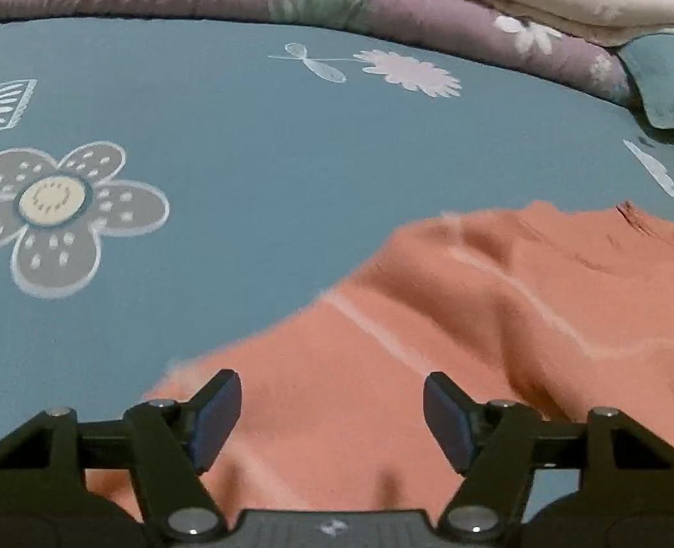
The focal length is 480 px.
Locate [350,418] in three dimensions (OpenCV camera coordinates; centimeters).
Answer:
(0.7, 7.2, 22.9)

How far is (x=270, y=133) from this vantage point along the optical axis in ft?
1.360

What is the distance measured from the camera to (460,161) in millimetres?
451

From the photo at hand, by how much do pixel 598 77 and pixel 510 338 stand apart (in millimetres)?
748

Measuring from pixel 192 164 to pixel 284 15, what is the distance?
0.412 meters

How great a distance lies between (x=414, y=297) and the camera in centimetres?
28.9

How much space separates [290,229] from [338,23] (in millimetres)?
485

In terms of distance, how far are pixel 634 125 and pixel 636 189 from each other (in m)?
0.308

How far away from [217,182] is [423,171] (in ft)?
0.611

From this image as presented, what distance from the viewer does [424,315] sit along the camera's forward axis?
11.33 inches

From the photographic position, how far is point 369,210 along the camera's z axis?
0.365 metres

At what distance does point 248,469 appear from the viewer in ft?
0.647

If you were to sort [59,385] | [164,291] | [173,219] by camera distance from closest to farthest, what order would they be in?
[59,385] < [164,291] < [173,219]

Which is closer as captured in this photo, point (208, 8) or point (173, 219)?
point (173, 219)

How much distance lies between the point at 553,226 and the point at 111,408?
1.209ft

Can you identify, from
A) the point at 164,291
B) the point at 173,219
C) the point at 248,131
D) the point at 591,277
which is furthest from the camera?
the point at 248,131

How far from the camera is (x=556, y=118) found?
61.8cm

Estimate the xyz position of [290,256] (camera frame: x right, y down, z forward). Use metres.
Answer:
(-0.031, -0.012, 0.312)

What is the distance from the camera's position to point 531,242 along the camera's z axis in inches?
14.68

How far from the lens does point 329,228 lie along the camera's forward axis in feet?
1.116

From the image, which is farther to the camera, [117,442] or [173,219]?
[173,219]

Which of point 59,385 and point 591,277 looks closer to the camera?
point 59,385

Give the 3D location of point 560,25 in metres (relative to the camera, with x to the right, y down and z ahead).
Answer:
(0.418, -0.459, 0.726)
